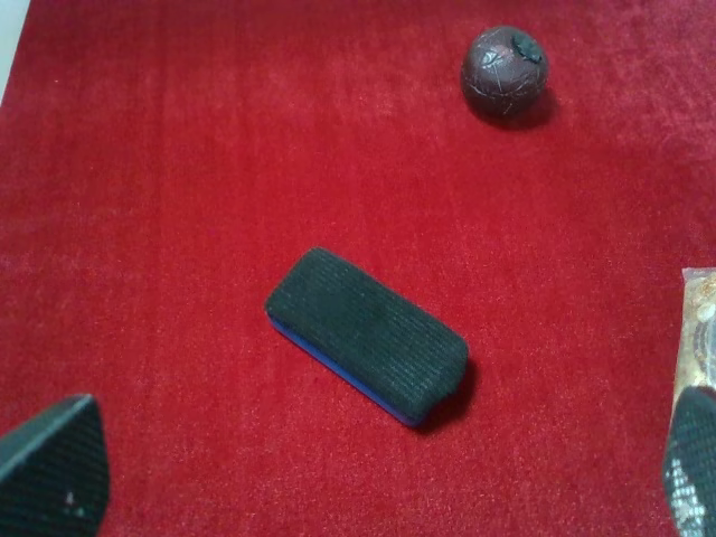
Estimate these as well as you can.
Query: depth check: point 435,83 vs the dark sponge block at 368,333, which is farther
[A] the dark sponge block at 368,333 [B] point 435,83
Result: B
Query: depth check: point 684,214 vs point 219,511, which is farther
[A] point 684,214 [B] point 219,511
Result: A
Query: depth check: point 123,432 vs point 66,149, which is farther
[A] point 66,149 [B] point 123,432
Result: A
Query: depth check: point 614,450 vs point 266,43, which is farther
[A] point 614,450 [B] point 266,43
Result: B
Query: what's the real distance the dark sponge block at 368,333 to point 684,214
[A] 23.3 centimetres [B] 11.6 centimetres
Result: A
